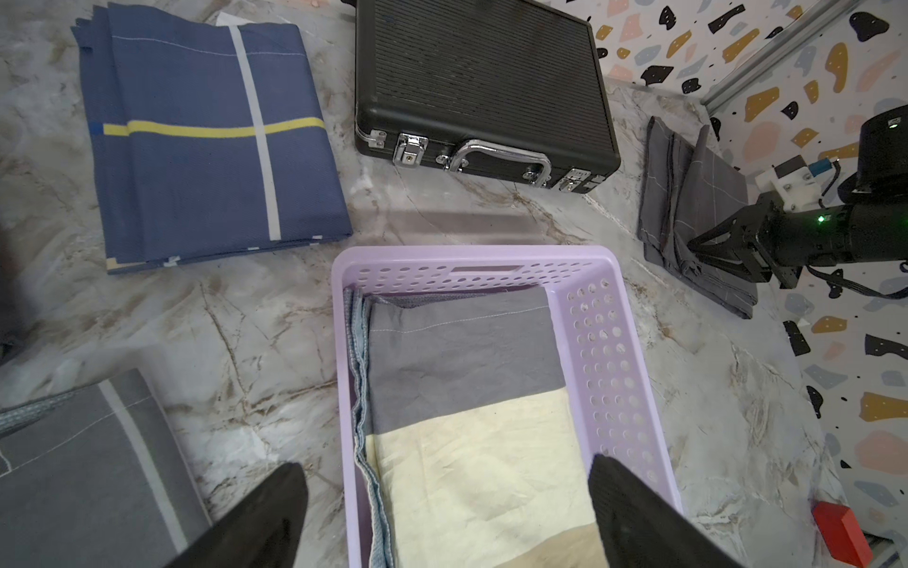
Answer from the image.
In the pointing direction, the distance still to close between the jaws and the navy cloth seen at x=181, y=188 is 7.6 inches.
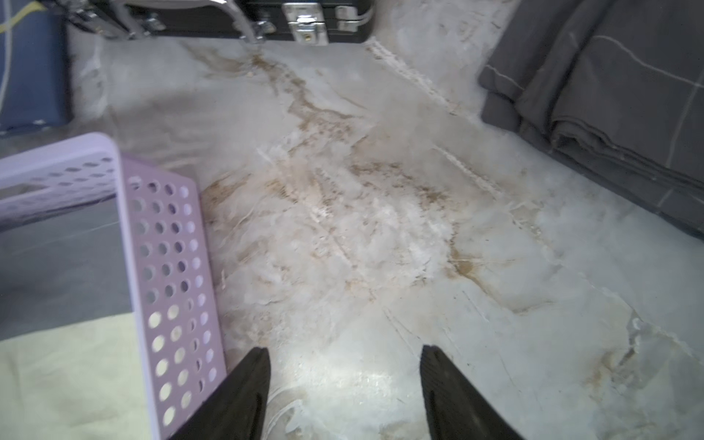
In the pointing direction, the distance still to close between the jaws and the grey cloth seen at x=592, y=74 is 5.6 inches.
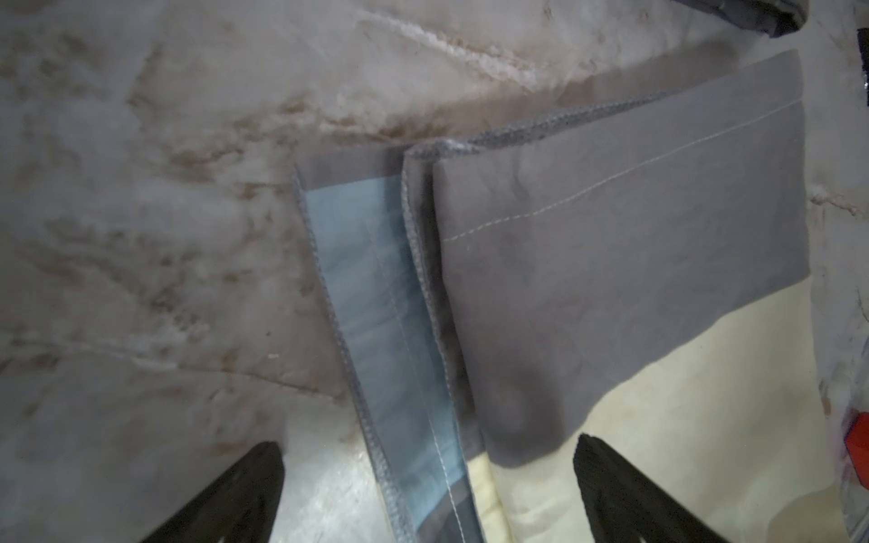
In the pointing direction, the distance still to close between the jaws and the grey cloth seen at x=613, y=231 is 2.0 inches.
